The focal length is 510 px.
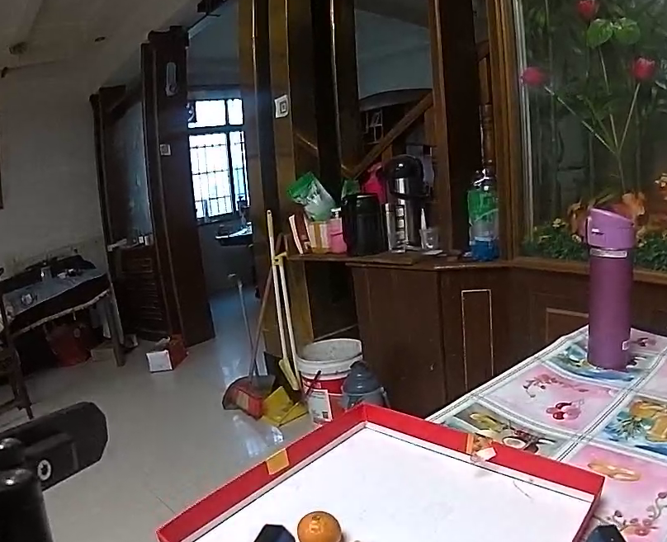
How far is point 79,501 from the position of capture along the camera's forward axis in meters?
1.763

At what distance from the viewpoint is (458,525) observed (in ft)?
1.130

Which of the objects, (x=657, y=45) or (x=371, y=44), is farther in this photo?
(x=371, y=44)

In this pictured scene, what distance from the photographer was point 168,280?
149.07 inches

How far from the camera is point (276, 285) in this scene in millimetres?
2348

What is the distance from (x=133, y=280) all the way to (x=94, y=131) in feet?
5.742

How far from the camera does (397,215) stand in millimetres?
2035

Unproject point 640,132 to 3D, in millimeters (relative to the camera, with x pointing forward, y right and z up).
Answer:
(1297, 874, 472)

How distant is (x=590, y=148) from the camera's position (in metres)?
1.436

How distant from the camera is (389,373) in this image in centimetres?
194.0

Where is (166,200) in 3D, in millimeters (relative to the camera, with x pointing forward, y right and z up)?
(3676, -1258, 570)

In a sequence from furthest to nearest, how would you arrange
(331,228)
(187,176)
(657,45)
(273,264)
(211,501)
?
(187,176), (273,264), (331,228), (657,45), (211,501)

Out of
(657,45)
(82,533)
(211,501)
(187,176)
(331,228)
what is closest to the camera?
(211,501)

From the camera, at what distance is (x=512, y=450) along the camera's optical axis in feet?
1.312

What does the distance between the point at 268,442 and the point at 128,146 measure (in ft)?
11.526

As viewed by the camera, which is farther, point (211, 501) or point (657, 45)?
point (657, 45)

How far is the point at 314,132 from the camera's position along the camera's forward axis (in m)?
2.320

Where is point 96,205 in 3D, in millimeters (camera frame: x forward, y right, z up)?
(4763, -2410, 774)

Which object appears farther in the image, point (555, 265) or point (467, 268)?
point (467, 268)

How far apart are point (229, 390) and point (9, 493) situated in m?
2.545

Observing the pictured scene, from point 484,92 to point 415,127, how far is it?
426 millimetres

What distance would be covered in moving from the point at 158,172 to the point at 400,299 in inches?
100.53

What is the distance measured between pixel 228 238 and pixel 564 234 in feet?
11.772
